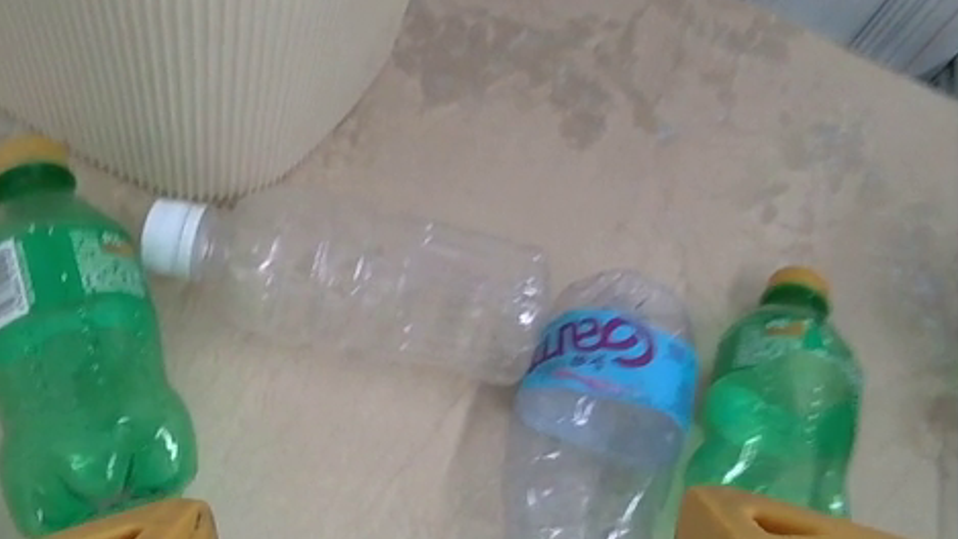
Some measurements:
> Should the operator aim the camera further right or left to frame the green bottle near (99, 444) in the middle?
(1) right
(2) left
2
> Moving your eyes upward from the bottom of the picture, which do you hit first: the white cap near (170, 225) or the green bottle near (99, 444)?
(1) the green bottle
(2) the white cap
1
